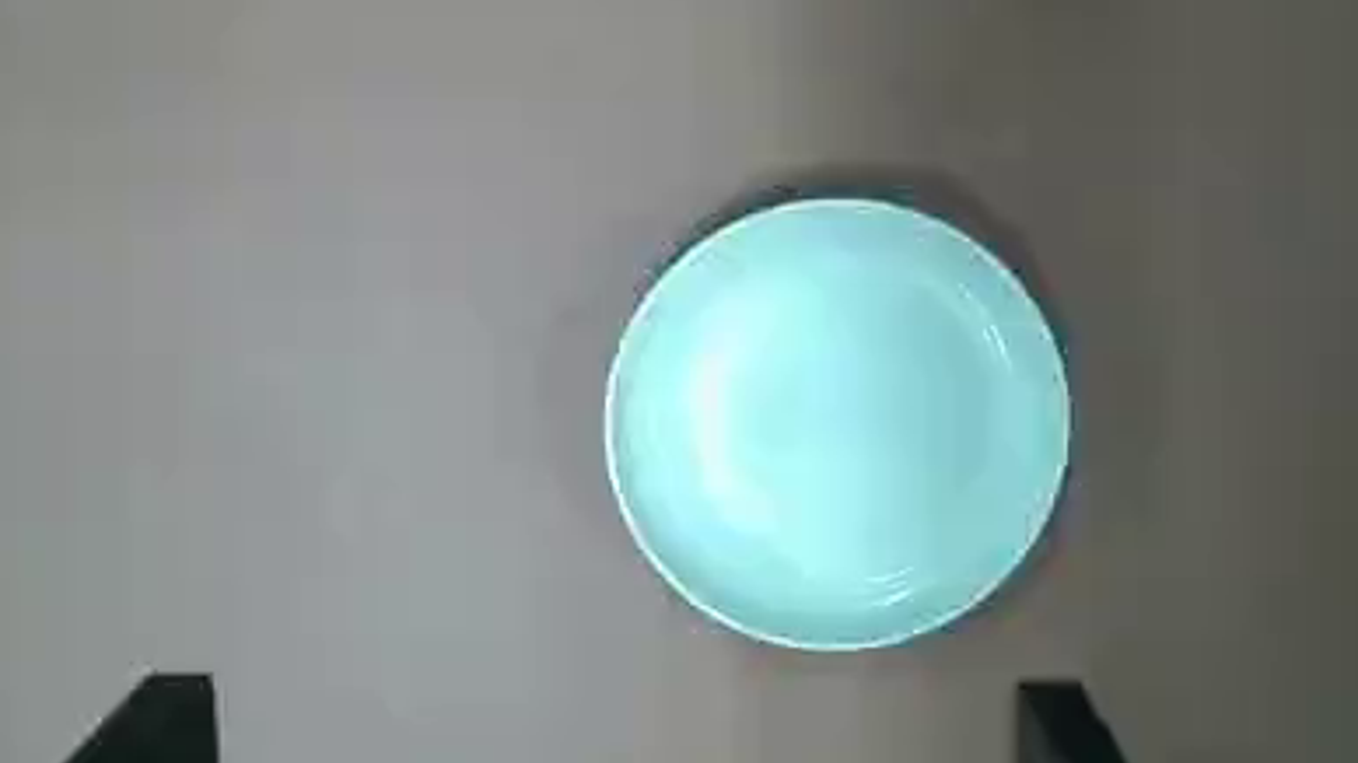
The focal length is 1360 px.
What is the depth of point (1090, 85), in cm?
58.6
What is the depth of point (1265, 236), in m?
0.591
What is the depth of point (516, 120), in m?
0.591
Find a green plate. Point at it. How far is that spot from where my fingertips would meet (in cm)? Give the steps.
Where the fingertips would meet: pixel (623, 701), depth ≈ 15.6 cm
Green plate: pixel (841, 397), depth ≈ 60.4 cm
Ahead = object depth - fingertip depth = 60.4 - 15.6 = 44.8 cm
Right of the fingertips ≈ 7.3 cm
Down from the fingertips ≈ 1.0 cm
Total distance = √(ahead² + right² + down²) = √(44.8² + 7.3² + 1.0²) = 45.4 cm
